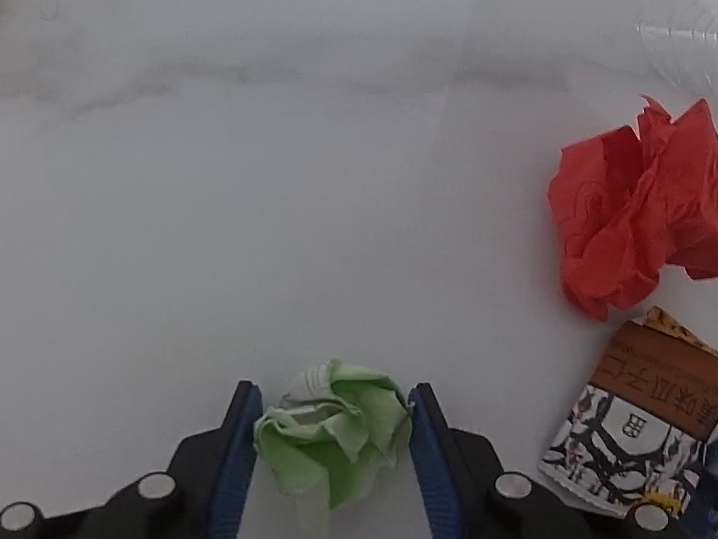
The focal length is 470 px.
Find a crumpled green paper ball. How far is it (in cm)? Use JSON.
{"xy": [337, 437], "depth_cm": 10.3}
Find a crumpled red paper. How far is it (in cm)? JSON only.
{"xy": [642, 215], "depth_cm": 11.3}
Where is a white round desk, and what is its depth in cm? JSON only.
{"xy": [265, 135], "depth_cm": 16.1}
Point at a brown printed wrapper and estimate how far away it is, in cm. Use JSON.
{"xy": [642, 425], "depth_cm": 10.7}
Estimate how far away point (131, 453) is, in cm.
12.6
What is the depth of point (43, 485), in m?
0.122
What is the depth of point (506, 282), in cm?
14.1
